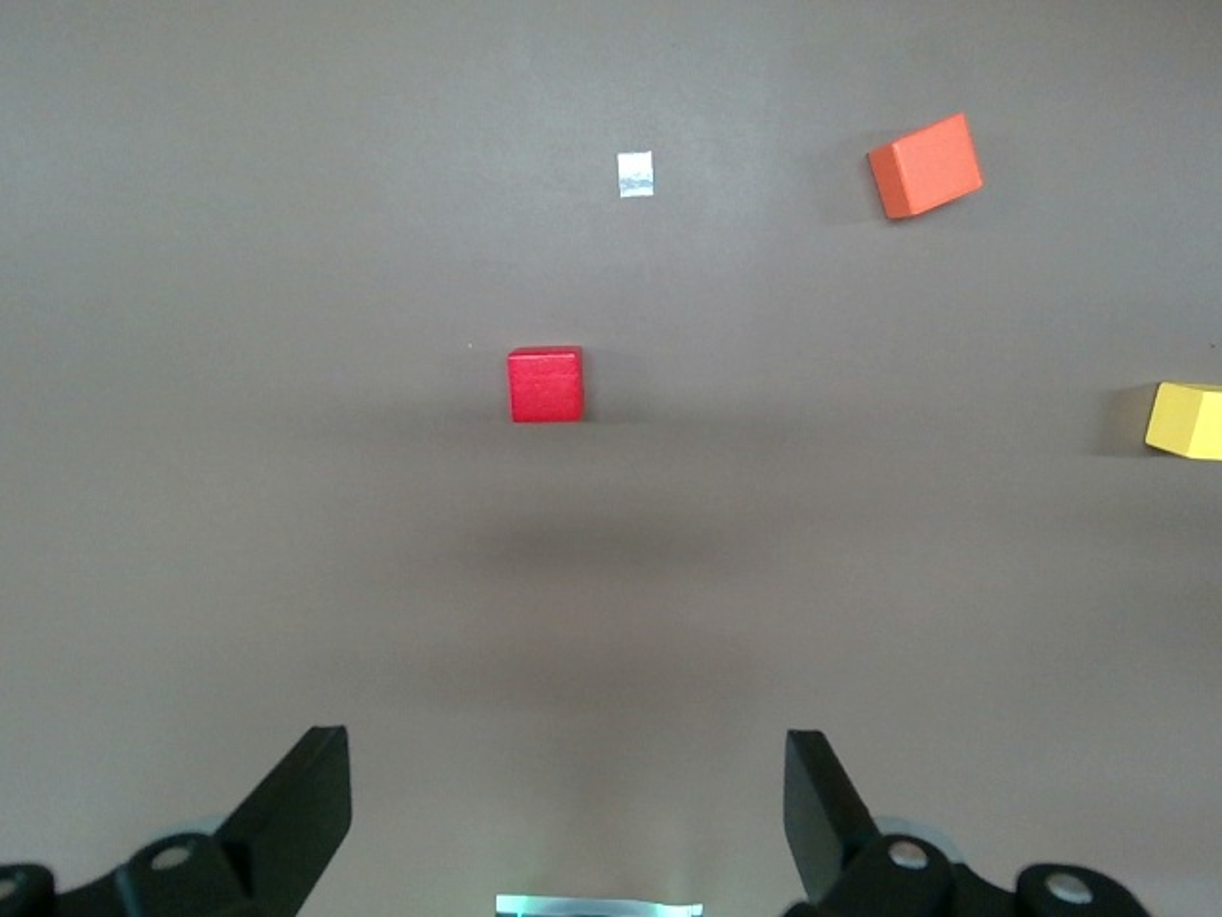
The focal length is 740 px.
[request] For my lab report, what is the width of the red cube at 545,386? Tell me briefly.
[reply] I'd estimate 52 mm.
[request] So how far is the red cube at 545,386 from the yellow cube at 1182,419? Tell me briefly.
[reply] About 471 mm, straight-line.
